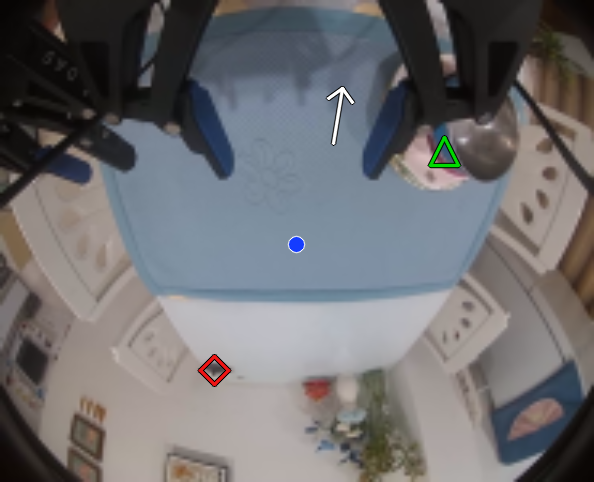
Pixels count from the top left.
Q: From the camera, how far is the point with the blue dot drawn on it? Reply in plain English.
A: Roughly 37 cm from the viewpoint.
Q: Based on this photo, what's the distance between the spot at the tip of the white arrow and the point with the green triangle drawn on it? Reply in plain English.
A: It comes to 15 cm.
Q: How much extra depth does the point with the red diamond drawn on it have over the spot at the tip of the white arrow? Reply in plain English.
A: By about 45 cm.
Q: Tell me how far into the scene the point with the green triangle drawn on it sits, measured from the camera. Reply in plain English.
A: It's about 17 cm away.
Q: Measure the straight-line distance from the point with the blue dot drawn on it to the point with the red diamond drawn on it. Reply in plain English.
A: 66 cm or so.
